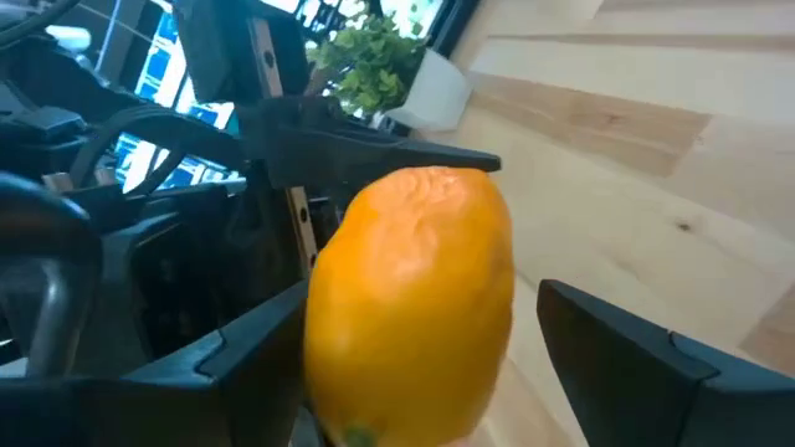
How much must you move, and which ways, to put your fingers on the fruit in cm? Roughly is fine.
The TCP reaches the fruit after a tool-frame translation of 1 cm left, 2 cm up and 3 cm back.
